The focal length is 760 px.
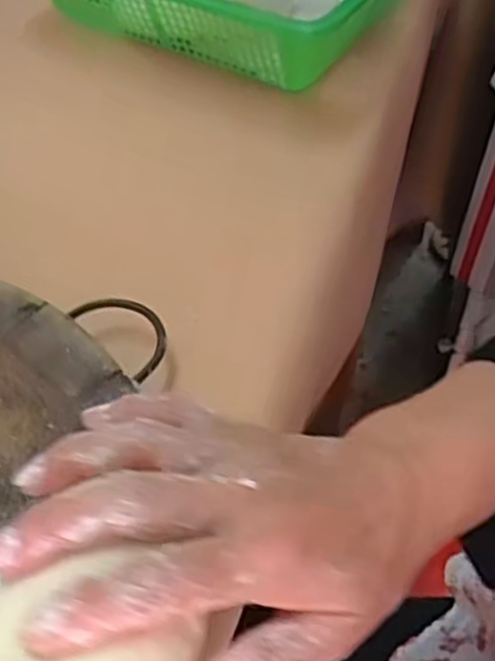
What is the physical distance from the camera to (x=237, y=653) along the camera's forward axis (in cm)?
23.3

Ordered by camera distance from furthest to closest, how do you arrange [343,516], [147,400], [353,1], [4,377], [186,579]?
[353,1] → [4,377] → [147,400] → [343,516] → [186,579]

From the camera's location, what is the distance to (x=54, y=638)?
0.20 m

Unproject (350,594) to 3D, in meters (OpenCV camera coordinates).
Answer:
(0.033, 0.086, 0.247)

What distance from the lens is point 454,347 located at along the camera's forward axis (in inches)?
42.58

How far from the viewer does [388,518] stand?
26.5 cm

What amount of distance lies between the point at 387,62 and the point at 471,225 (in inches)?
11.69

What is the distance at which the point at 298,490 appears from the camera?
25.5 centimetres

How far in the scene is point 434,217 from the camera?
3.295ft

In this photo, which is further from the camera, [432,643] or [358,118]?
[358,118]

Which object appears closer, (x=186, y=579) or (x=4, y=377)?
(x=186, y=579)

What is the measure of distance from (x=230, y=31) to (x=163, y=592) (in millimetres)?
428

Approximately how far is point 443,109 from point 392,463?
700mm

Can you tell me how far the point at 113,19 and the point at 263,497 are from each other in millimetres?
489

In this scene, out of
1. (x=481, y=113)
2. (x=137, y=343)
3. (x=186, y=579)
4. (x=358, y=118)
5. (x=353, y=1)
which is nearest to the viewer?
(x=186, y=579)

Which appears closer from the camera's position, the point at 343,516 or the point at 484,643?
the point at 343,516

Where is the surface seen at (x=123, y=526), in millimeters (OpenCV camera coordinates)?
(-38, 60, 228)

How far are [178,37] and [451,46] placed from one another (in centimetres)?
35.6

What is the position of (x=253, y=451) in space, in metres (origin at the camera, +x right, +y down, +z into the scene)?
(0.002, 0.043, 0.269)

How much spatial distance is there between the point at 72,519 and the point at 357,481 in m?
0.10

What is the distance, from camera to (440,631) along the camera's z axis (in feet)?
1.52

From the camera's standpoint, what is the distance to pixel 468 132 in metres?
0.90

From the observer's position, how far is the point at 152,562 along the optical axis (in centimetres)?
21.8
